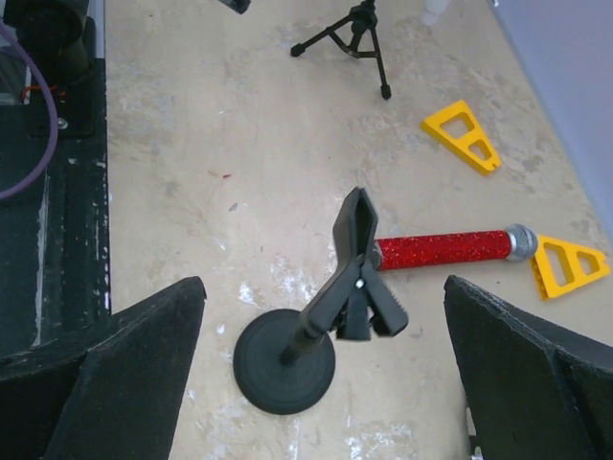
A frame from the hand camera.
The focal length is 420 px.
Input: Need to know: does aligning with the round-base stand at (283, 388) require a leftward move of the jaws?
Output: yes
